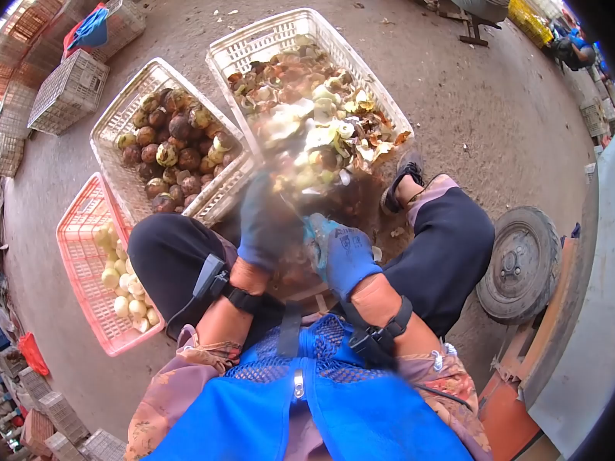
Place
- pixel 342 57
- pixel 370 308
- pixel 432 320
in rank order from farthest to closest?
pixel 342 57
pixel 432 320
pixel 370 308

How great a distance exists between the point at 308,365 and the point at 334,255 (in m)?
0.148

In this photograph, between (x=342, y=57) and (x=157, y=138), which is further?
(x=157, y=138)

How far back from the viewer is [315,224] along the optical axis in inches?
13.25

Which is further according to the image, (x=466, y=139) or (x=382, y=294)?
(x=466, y=139)

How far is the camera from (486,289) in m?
0.619

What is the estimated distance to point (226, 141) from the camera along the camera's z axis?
1.946 feet

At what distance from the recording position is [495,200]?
70.4 centimetres

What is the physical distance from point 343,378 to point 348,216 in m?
0.567

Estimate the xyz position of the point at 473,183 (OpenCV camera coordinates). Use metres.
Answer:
(0.623, -0.176, 0.708)

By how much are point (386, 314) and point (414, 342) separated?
6.2 cm

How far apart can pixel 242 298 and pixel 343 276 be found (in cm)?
14.9

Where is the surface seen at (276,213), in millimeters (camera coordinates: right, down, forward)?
(-44, -24, 336)

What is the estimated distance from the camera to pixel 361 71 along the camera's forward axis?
0.471 m

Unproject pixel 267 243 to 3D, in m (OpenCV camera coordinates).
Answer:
(-0.057, 0.019, 0.340)

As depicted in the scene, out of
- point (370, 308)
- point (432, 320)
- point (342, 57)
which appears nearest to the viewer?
point (370, 308)

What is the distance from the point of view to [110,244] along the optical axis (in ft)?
2.247

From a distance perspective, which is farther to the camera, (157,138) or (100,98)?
(100,98)

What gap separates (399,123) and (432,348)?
0.454 meters

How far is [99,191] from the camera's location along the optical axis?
0.531 meters

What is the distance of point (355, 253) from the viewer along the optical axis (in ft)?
1.030

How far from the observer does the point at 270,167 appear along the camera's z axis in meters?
0.478

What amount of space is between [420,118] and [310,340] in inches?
31.41
